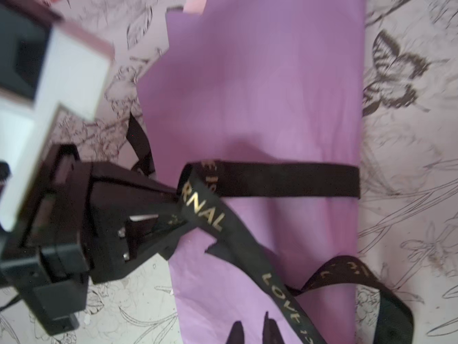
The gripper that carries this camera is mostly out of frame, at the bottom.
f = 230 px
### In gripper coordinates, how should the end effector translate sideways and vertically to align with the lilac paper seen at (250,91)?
0.001 m to the right, 0.077 m up

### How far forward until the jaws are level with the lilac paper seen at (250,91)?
Roughly 0.157 m

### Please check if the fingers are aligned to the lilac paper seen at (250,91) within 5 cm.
Nope

